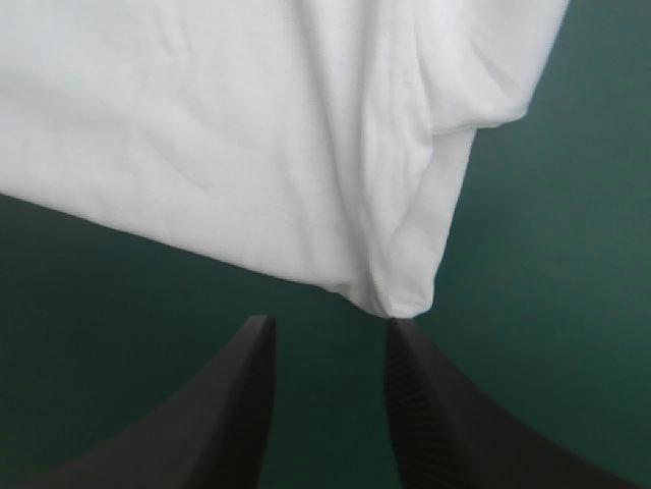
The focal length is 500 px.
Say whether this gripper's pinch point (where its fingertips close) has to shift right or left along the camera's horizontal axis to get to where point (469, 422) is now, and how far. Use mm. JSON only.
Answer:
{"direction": "right", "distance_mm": 20}

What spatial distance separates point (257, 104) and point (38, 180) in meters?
0.09

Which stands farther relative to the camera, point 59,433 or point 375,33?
point 59,433

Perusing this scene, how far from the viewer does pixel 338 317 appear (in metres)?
0.20

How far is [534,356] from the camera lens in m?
0.20

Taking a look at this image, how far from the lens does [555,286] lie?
18.8 centimetres

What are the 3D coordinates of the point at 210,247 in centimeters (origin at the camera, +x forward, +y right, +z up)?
(19.6, -4.5, -1.0)

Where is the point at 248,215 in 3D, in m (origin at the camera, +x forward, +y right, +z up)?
(0.191, -0.029, 0.002)

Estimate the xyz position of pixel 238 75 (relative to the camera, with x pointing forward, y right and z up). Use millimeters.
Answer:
(181, -31, 52)

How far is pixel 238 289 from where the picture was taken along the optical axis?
203mm

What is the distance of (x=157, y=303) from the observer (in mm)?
208

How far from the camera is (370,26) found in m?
0.17

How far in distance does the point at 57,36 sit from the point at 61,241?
0.08 m

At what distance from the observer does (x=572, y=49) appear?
16.8 centimetres

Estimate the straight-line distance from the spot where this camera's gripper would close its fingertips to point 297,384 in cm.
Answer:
9.5

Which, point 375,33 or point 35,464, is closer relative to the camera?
point 375,33

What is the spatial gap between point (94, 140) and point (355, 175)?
0.10 metres

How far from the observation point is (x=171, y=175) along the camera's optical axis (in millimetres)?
192

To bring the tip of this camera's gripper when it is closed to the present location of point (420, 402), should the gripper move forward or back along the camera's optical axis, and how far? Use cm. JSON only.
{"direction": "back", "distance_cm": 3.5}

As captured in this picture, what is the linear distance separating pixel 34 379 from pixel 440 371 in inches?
7.97

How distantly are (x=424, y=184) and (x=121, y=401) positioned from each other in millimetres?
160

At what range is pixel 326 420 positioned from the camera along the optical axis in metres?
0.21

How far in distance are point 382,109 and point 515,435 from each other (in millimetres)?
123

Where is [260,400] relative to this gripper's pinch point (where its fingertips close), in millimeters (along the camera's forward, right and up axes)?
(-18, -14, -5)
